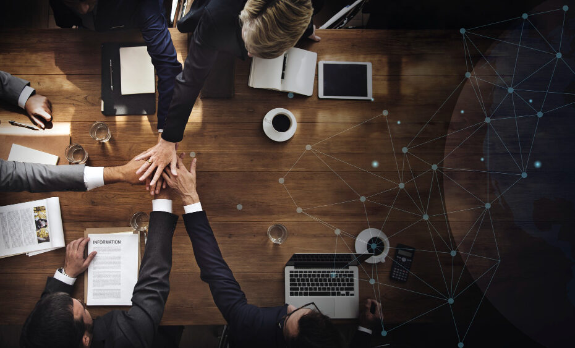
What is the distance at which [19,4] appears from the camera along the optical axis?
2162 millimetres

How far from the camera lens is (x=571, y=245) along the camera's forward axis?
1.28 metres

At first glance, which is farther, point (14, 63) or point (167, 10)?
point (167, 10)

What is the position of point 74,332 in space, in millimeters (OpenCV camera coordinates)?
(-824, 613, 1241)

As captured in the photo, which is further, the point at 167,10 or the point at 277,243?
the point at 167,10

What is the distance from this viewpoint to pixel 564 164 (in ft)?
4.47

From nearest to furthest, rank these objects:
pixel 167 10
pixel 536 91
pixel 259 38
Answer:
1. pixel 259 38
2. pixel 536 91
3. pixel 167 10

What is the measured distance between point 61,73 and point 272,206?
45.6 inches

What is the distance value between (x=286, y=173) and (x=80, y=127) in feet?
3.18

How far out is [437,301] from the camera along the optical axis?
1.44 meters

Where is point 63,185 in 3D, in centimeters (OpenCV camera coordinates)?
(-93, 5, 134)

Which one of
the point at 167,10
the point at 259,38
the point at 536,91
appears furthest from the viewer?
the point at 167,10

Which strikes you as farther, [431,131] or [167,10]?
[167,10]

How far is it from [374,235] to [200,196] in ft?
2.67

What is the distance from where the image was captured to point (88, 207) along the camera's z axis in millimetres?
1448

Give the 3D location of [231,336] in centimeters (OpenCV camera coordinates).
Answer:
(-25, 72, 141)

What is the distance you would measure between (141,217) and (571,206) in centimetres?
183

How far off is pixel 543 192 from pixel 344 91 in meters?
0.97

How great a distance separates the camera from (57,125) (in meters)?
1.47

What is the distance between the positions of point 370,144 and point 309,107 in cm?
33

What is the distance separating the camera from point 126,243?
1.42 metres

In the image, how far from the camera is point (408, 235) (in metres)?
1.46

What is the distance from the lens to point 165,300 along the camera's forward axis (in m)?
1.33
